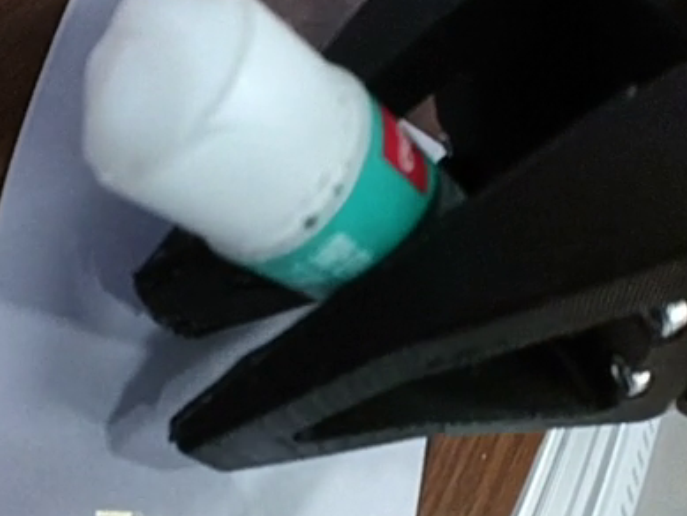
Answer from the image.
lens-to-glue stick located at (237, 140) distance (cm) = 5
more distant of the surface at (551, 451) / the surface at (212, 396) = surface at (551, 451)
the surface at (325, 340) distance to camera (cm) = 6
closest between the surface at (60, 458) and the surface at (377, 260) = surface at (377, 260)
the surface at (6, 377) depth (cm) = 8
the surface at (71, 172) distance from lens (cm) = 9
